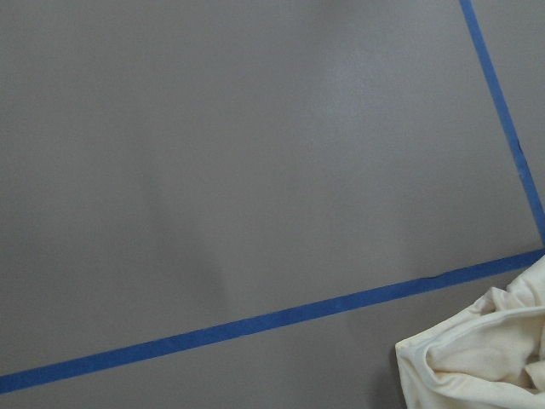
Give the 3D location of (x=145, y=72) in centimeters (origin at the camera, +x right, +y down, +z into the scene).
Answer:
(-9.0, -9.4, 27.8)

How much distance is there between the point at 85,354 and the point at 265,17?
262mm

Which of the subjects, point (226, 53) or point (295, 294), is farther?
point (226, 53)

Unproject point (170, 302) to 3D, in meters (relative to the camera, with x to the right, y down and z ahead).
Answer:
(-0.065, 0.061, 0.251)

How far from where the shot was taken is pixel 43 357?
0.236 metres

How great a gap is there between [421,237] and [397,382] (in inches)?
3.87

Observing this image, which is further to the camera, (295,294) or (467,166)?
(467,166)

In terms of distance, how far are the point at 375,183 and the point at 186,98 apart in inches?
5.77

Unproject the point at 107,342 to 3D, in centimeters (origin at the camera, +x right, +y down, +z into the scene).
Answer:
(-10.1, 8.3, 24.2)

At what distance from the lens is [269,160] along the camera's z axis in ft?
0.907

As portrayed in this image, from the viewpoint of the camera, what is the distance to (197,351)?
0.813 ft

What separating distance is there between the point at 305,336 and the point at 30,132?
0.225 meters

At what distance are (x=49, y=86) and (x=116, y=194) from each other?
0.089 meters

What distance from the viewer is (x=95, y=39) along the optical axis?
27.8 centimetres

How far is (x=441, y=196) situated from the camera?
28.7cm

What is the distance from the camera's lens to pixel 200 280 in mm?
256

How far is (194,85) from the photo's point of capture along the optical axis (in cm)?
28.0

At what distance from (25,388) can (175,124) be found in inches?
7.34

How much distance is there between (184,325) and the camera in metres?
0.250

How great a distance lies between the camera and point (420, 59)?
307 mm

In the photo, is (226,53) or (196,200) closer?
(196,200)
